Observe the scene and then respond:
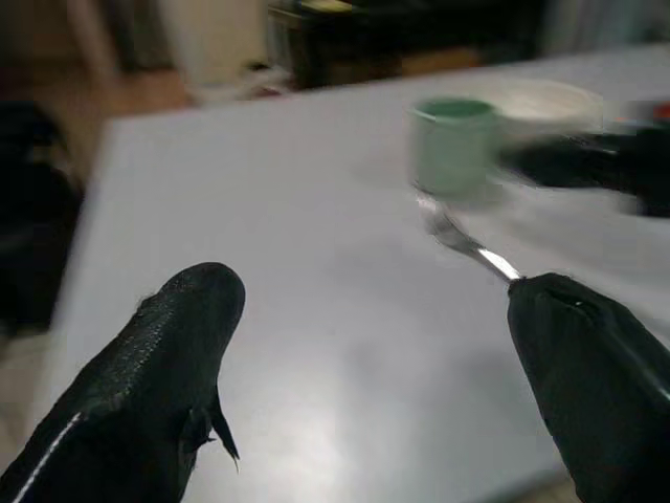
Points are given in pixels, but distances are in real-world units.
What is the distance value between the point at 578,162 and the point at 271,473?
0.756 feet

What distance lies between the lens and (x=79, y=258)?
14.00 inches

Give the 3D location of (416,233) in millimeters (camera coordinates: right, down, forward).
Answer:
(67, -15, 367)

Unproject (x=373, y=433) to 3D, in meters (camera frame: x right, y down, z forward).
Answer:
(0.019, 0.099, 0.229)

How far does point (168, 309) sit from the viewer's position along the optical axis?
7.4cm

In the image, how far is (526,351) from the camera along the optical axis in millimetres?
93

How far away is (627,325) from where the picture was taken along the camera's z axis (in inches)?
2.74

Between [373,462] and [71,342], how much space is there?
21.4 centimetres

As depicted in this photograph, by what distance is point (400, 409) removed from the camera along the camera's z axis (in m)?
0.24

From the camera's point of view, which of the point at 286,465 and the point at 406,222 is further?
the point at 406,222

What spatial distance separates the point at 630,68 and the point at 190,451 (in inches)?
42.03

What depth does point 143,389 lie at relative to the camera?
60 mm

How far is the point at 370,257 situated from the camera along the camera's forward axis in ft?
1.13

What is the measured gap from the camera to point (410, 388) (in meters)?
0.25

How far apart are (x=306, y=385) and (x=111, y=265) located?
20.2 cm

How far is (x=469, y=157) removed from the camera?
1.343 feet

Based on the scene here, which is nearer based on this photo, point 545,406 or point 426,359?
point 545,406

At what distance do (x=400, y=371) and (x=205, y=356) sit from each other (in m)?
0.20

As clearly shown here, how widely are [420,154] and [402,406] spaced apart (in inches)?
9.75

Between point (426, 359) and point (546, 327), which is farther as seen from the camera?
point (426, 359)

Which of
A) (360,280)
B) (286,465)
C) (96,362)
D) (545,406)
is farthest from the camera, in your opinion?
(360,280)

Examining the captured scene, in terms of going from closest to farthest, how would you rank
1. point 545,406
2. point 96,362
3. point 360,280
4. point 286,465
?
point 96,362 < point 545,406 < point 286,465 < point 360,280

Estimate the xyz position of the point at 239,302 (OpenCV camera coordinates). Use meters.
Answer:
(-0.023, 0.012, 0.100)
